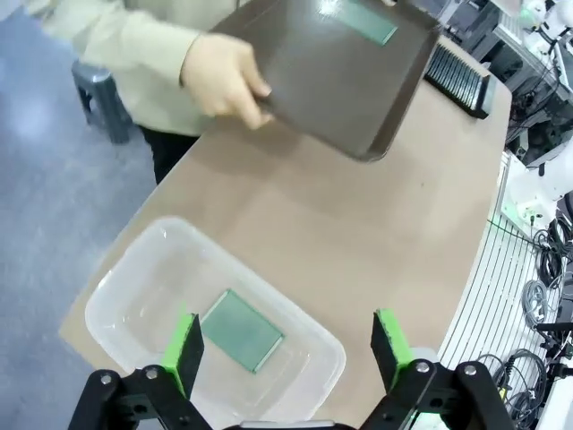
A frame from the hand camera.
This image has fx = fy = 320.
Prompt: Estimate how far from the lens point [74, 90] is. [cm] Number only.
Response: 148.6

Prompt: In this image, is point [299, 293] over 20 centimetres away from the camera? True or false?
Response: True.

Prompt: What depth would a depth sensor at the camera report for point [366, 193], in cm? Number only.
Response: 59.6

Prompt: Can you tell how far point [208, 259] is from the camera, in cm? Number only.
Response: 50.8

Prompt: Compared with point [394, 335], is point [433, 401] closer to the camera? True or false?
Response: True.

